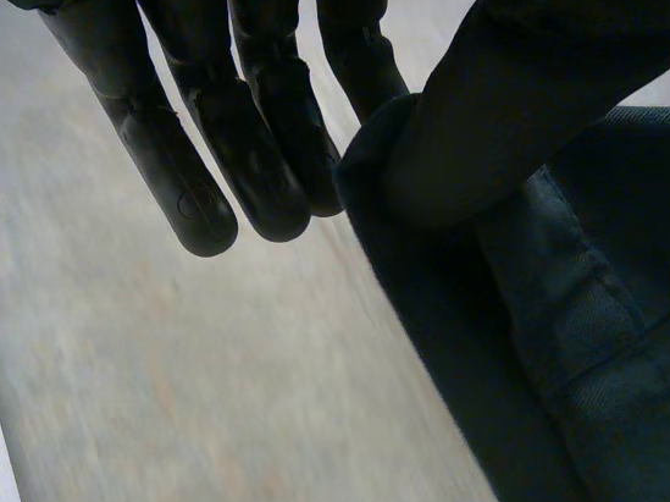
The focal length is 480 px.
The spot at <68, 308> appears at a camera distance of 74.3 cm.
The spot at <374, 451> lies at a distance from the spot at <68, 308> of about 52.0 cm.
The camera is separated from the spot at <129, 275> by 76.3 cm.
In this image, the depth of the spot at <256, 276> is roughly 77.4 cm.
